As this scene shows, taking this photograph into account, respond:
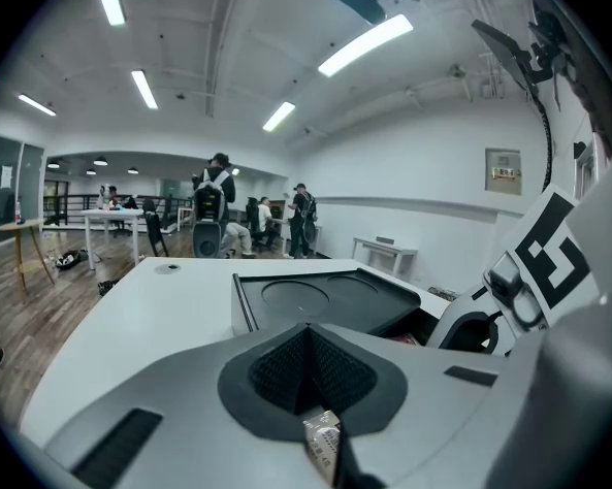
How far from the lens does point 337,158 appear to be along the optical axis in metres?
3.168

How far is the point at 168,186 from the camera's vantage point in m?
3.305

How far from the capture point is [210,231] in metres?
1.516

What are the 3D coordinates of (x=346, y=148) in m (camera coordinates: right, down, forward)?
(0.849, -2.044, 2.958)

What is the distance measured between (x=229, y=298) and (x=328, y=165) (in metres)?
3.762

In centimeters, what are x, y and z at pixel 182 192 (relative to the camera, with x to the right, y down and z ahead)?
(-345.0, -147.7, 357.8)

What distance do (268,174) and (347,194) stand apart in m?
2.834

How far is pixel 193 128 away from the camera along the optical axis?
284.8 cm

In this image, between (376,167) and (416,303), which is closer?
(416,303)

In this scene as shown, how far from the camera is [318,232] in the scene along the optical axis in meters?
3.668

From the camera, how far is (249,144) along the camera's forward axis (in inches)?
146.71

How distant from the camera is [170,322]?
0.166 meters

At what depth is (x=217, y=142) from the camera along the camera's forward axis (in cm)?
330.5

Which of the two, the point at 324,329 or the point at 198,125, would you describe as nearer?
the point at 324,329

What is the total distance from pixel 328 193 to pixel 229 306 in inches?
138.15

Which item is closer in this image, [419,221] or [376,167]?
[419,221]

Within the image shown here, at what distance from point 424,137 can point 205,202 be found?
118.52 inches
